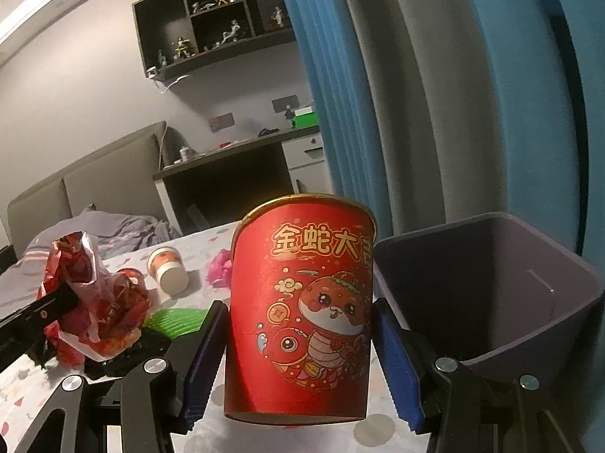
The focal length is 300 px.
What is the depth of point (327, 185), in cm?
153.4
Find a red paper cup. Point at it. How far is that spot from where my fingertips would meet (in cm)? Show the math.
Where the fingertips would meet: at (300, 318), depth ≈ 12.9 cm
Red paper cup: at (296, 362), depth ≈ 8.7 cm
Ahead = object depth - fingertip depth = 8.7 - 12.9 = -4.2 cm
Right of the fingertips ≈ -0.1 cm
Down from the fingertips ≈ 0.2 cm
Total distance = √(ahead² + right² + down²) = √((-4.2)² + (-0.1)² + 0.2²) = 4.2 cm
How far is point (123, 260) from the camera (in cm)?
73.0
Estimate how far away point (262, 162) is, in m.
1.63
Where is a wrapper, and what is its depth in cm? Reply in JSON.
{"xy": [104, 325], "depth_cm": 16.0}
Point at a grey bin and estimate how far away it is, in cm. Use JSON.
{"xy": [499, 297], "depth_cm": 38.4}
